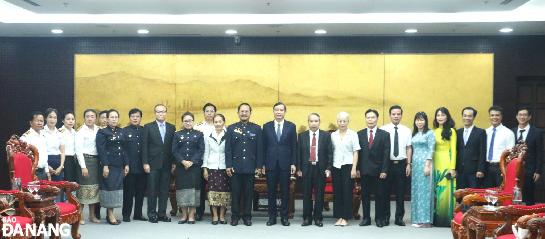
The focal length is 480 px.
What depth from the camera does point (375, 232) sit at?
5.72 m

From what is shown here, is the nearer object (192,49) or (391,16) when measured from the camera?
(391,16)

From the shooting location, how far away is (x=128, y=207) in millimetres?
6191

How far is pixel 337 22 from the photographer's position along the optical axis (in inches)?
294

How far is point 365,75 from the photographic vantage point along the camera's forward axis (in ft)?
28.1

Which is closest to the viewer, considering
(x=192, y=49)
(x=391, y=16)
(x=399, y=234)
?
(x=399, y=234)

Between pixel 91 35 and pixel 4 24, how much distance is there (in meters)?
1.40

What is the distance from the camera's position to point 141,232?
18.2ft

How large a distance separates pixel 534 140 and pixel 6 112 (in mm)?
8718

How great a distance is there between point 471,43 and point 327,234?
16.1 feet

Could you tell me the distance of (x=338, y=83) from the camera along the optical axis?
8586 mm

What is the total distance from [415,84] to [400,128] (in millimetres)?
2566

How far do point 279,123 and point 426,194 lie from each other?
6.70ft

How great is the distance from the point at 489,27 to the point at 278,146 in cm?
428

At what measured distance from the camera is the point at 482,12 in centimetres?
708

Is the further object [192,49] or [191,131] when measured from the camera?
[192,49]

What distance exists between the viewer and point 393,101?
8.50 metres

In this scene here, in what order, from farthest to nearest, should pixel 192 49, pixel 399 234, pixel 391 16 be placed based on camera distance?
pixel 192 49, pixel 391 16, pixel 399 234

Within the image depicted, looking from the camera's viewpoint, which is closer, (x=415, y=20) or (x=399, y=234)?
(x=399, y=234)

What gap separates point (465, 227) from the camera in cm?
430

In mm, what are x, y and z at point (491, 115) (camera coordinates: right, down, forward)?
(2879, -58, 6285)

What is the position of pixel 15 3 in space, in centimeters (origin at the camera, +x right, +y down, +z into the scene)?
(-347, -156, 644)

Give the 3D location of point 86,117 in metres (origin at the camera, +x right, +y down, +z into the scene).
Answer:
(-2.35, -0.02, 6.06)
